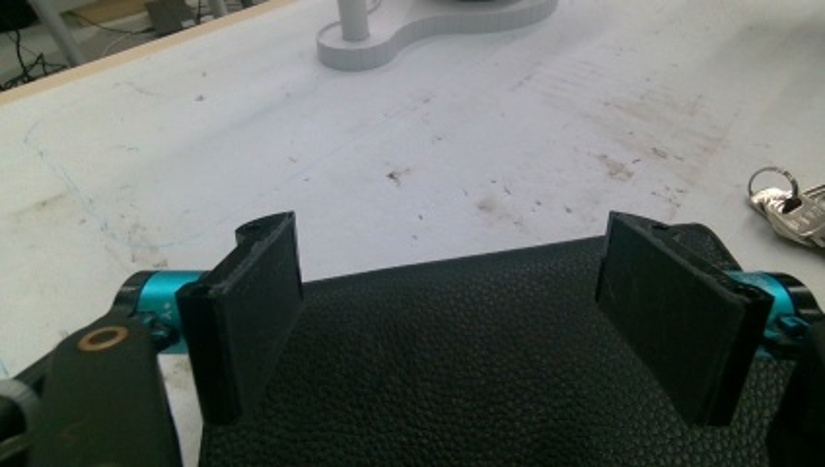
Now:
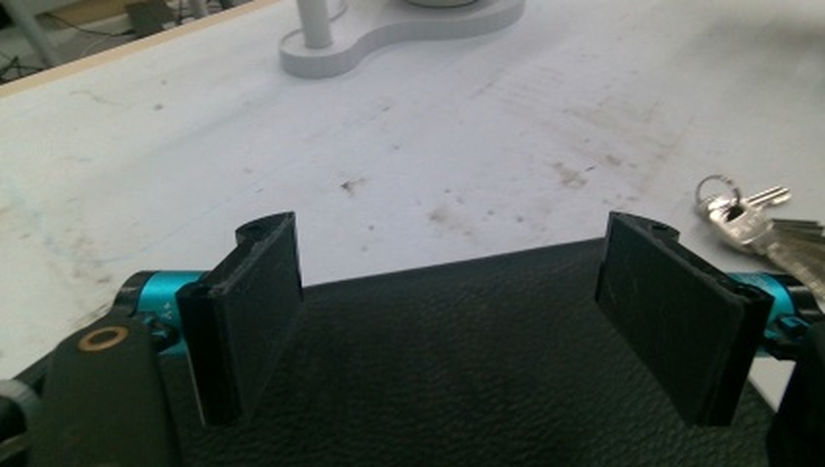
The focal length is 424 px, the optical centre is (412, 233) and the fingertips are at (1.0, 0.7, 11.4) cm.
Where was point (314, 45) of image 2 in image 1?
[351, 38]
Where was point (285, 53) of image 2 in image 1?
[322, 45]
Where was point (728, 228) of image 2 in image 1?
[785, 220]
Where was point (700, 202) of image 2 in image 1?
[752, 194]
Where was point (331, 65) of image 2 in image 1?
[369, 57]
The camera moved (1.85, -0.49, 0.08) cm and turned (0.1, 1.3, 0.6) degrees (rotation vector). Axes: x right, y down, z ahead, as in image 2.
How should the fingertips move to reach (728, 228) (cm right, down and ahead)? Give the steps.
Same point in image 1: (785, 220)
Lens distortion: small
Corrected for the turn = (785, 220) rotated by (-0.1, -1.3, -0.6) degrees = (768, 217)
Shift in x = 768 - 728 = 40 px
Pixels from centre = 768 - 412 = 356 px
Depth = (focal length × move right - pixels from centre × move ahead) / shift = (424 × 1.85 - 356 × 0.08) / 40 = (784.4 - 28.48) / 40 = 755.92 / 40 = 18.9 cm
Right of the camera ≈ 14.3 cm
Down from the camera ≈ -0.2 cm
From the fingertips = (right, down, depth) - fingertips = (14.3, -0.2, 18.9) - (1.0, 0.7, 11.4) = (13.3, -0.9, 7.5) cm
Would the fingertips close on that exact spot? no
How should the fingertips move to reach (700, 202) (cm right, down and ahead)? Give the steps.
Same point in image 1: (752, 194)
Lens distortion: small
Corrected for the turn = (752, 194) rotated by (-0.1, -1.3, -0.6) degrees = (736, 192)
Shift in x = 736 - 700 = 36 px
Pixels from centre = 736 - 412 = 324 px
Depth = (focal length × move right - pixels from centre × move ahead) / shift = (424 × 1.85 - 324 × 0.08) / 36 = (784.4 - 25.92) / 36 = 758.48 / 36 = 21.1 cm
Right of the camera ≈ 14.5 cm
Down from the camera ≈ -1.6 cm
From the fingertips = (right, down, depth) - fingertips = (14.5, -1.6, 21.1) - (1.0, 0.7, 11.4) = (13.5, -2.3, 9.7) cm
Would the fingertips close on that exact spot? no
